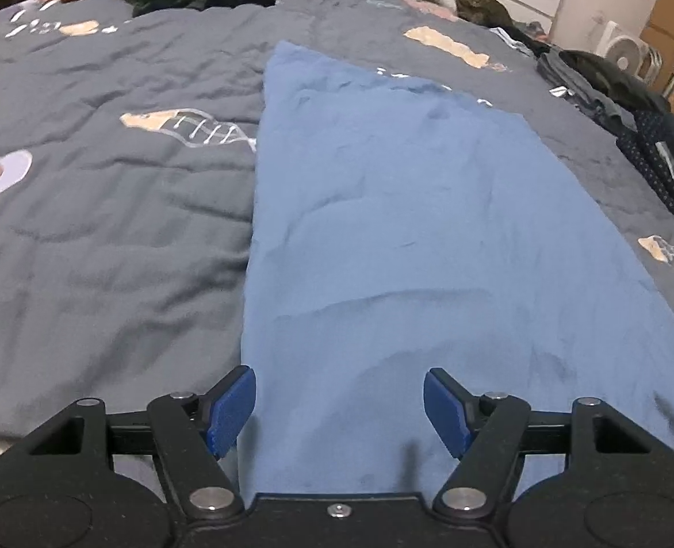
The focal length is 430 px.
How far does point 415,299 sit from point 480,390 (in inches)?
2.31

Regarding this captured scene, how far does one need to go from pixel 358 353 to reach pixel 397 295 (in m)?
0.042

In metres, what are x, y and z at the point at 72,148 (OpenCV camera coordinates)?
(-0.199, -0.094, 0.272)

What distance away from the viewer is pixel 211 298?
0.733 ft

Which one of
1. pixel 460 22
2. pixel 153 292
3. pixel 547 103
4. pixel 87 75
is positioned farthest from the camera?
pixel 460 22

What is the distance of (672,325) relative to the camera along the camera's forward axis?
299 millimetres

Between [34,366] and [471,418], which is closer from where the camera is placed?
[471,418]

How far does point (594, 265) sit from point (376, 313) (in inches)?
9.23

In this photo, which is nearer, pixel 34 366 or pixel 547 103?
pixel 34 366

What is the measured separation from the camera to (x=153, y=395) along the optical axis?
0.587 ft

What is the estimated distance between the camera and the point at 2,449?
151 mm

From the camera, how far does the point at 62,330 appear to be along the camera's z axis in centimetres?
18.2

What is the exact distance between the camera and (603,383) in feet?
0.768

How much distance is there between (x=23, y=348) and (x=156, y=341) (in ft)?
0.237

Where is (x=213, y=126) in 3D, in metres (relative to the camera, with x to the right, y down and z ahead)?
(-0.103, -0.123, 0.336)

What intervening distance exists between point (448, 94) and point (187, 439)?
1.813ft

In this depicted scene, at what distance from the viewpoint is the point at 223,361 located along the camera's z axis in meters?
0.201

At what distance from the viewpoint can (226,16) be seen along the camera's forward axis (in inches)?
23.82

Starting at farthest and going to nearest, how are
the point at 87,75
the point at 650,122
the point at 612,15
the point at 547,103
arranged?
the point at 612,15 → the point at 547,103 → the point at 650,122 → the point at 87,75

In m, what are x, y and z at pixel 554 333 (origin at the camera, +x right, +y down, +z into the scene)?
(0.131, 0.036, 0.237)

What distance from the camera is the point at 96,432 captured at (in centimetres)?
7.7

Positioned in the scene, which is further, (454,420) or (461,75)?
(461,75)

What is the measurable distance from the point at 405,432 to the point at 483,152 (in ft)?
1.070
